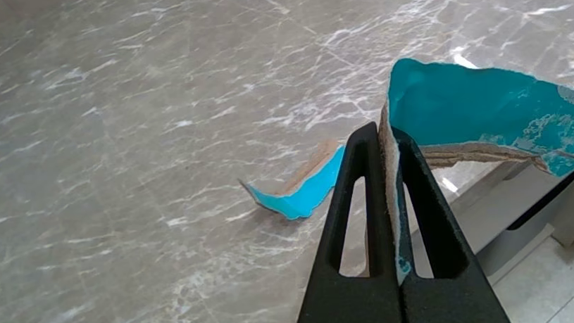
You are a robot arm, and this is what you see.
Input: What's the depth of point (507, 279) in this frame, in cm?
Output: Close to 110.8 cm.
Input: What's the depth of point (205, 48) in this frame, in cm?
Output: Close to 49.8 cm.
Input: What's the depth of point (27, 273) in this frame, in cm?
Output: Close to 37.6 cm.
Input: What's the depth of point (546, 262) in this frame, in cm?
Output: Close to 111.1 cm.
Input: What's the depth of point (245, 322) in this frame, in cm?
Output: Close to 31.6 cm.
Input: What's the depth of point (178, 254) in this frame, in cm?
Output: Close to 35.8 cm.
